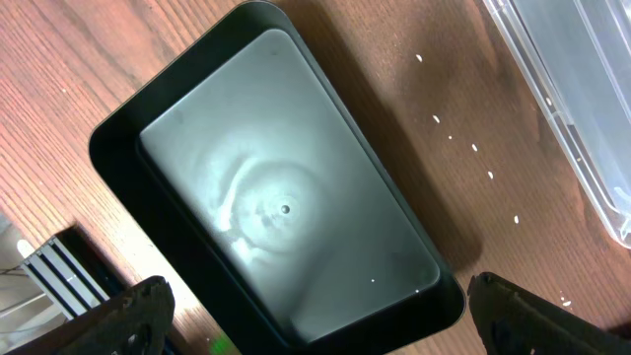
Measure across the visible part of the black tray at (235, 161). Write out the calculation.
Physical size ≈ 18.7 cm
Edges: (178, 272), (370, 149)
Size in pixels = sqrt((370 - 178)^2 + (272 - 149)^2) = 228 px
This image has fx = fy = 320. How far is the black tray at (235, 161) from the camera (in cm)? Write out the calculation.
Depth = focal length * physical size / size in pixels = 320 * 18.7 / 228 = 26.2 cm
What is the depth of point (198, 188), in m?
0.282
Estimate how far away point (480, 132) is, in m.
0.239
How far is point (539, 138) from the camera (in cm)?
23.4
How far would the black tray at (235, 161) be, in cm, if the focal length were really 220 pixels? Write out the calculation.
Depth = focal length * physical size / size in pixels = 220 * 18.7 / 228 = 18.0 cm
